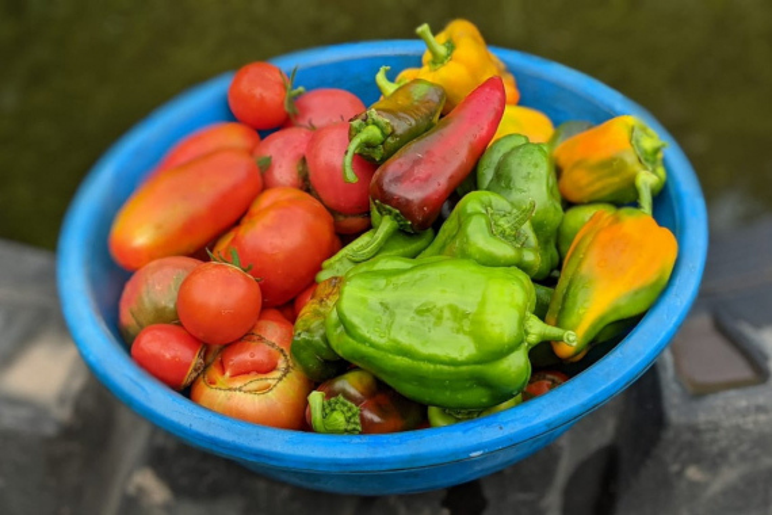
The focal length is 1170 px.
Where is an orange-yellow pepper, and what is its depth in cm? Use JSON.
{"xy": [610, 275], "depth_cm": 63.6}
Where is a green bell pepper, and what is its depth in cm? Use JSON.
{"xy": [440, 328], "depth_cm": 58.5}
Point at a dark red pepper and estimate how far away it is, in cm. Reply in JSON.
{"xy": [432, 166], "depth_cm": 63.6}
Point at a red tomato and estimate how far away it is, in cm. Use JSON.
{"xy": [184, 208], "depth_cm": 69.6}
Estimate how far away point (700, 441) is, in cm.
70.9
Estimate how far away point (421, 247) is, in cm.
66.1
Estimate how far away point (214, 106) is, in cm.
79.9
